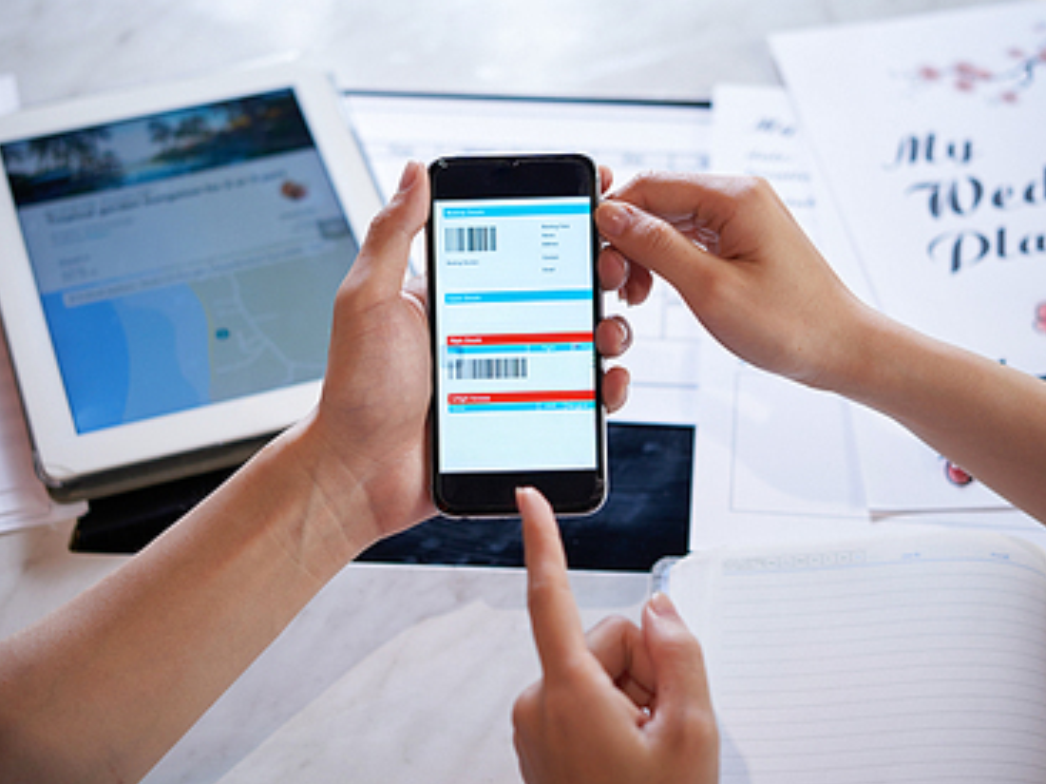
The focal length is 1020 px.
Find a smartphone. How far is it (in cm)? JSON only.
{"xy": [514, 334], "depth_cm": 42.4}
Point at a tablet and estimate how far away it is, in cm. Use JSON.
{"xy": [169, 269], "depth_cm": 47.7}
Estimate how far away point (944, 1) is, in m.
0.597
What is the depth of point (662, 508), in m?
0.449
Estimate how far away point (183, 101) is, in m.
0.514
